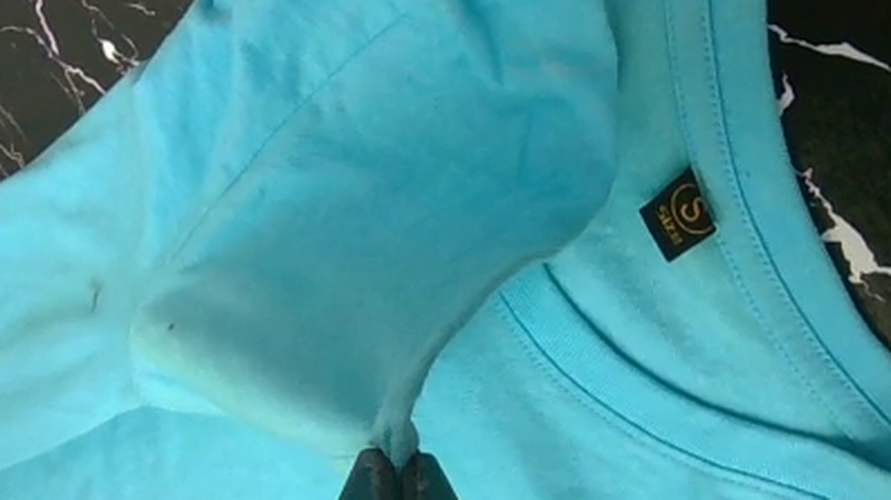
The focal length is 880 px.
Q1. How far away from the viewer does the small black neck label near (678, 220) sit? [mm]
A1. Approx. 221 mm

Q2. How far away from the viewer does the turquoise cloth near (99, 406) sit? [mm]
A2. Approx. 382 mm

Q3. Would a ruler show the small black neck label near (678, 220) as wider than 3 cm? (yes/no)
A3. No

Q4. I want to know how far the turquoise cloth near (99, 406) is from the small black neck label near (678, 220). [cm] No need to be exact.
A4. Approx. 26 cm

